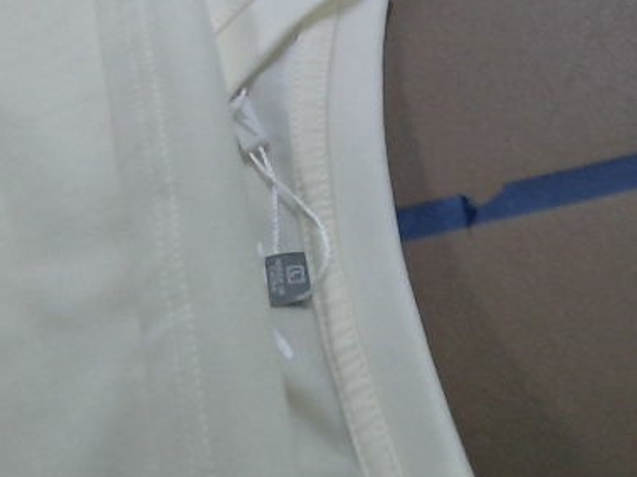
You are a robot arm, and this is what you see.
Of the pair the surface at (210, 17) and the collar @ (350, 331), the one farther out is the surface at (210, 17).
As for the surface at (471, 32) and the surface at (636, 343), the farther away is the surface at (471, 32).
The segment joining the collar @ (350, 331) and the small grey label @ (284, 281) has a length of 2.5 cm.
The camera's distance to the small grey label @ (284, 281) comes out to 20.7 cm.
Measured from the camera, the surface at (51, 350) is 22.1 cm away.
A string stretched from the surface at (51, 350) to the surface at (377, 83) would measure 11.7 cm.
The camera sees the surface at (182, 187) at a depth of 21.4 cm.
